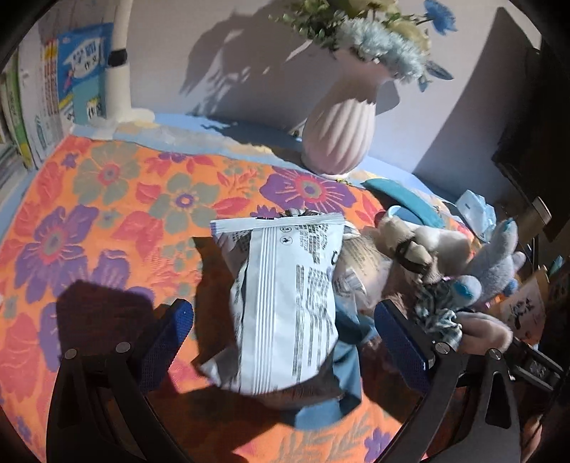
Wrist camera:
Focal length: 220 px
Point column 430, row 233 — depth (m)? I'd estimate 0.138 meters.
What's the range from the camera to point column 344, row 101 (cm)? Roughly 21.4 centimeters.
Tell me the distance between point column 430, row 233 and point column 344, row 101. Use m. Approximately 0.178 meters.
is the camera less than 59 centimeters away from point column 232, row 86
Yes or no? Yes
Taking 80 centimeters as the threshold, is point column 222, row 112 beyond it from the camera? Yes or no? No
